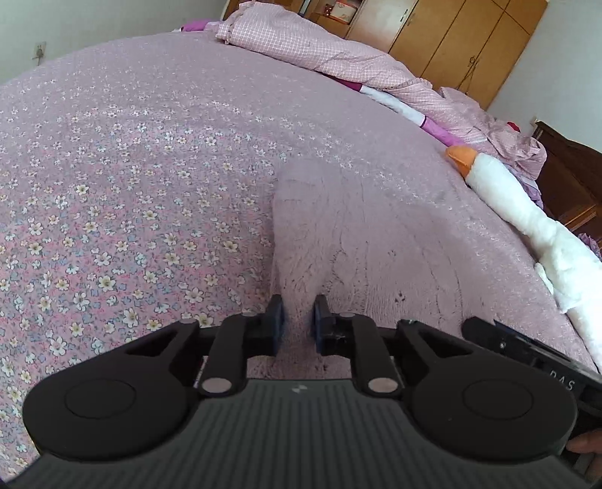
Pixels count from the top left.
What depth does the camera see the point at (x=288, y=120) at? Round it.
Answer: 0.45 metres.
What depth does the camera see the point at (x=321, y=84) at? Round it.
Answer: 0.76 metres.
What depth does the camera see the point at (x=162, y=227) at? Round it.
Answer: 0.21 metres.
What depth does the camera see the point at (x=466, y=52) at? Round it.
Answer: 2.03 metres.
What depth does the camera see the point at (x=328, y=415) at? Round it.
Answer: 0.05 metres.
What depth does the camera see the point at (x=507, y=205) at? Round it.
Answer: 0.61 metres.
